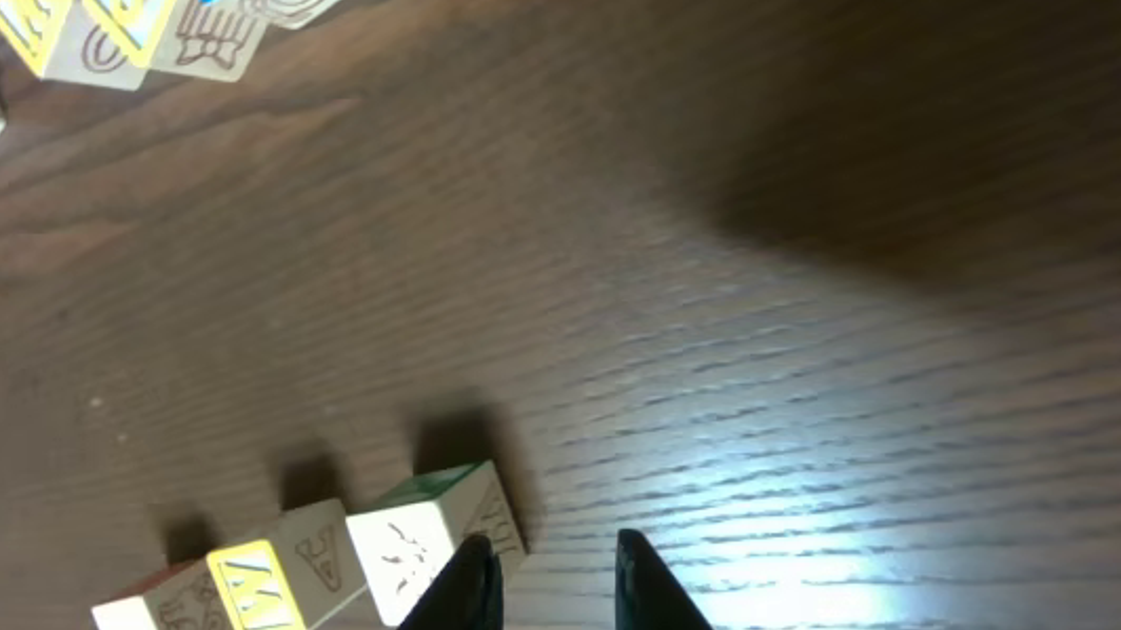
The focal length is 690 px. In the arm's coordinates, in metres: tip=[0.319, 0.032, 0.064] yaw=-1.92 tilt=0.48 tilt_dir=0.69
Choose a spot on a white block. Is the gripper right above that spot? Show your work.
White block: at (161, 620)
Going straight down, the gripper lands at: (673, 435)
Error right in the image: about -0.159 m
Error up in the image: about -0.079 m
Image right, in the arm's axes = (cos(yaw), sin(yaw)) = (cos(-1.92), sin(-1.92)) = (-0.342, -0.940)
Image up, in the arm's axes = (-sin(yaw), cos(yaw)) = (0.940, -0.342)
Move = error right * image right + error up * image up = -0.159 * (-0.342, -0.940) + (-0.079) * (0.940, -0.342) = (-0.020, 0.176) m
Goal = tip + move = (0.319, 0.032) + (-0.020, 0.176) = (0.299, 0.208) m
Distance to move = sqrt((-0.020)^2 + 0.176^2) = 0.177 m
Lined up (within 0.02 m)? 0.177 >= 0.02, so no
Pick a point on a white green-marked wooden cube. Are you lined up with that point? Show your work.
White green-marked wooden cube: at (447, 504)
Going straight down, the gripper lands at: (673, 435)
Error right in the image: about -0.048 m
Error up in the image: about -0.017 m
Image right, in the arm's axes = (cos(yaw), sin(yaw)) = (cos(-1.92), sin(-1.92)) = (-0.342, -0.940)
Image up, in the arm's axes = (-sin(yaw), cos(yaw)) = (0.940, -0.342)
Move = error right * image right + error up * image up = -0.048 * (-0.342, -0.940) + (-0.017) * (0.940, -0.342) = (0.000, 0.051) m
Goal = tip + move = (0.319, 0.032) + (0.000, 0.051) = (0.319, 0.083) m
Distance to move = sqrt(0.000^2 + 0.051^2) = 0.051 m
Lined up (within 0.02 m)? 0.051 >= 0.02, so no
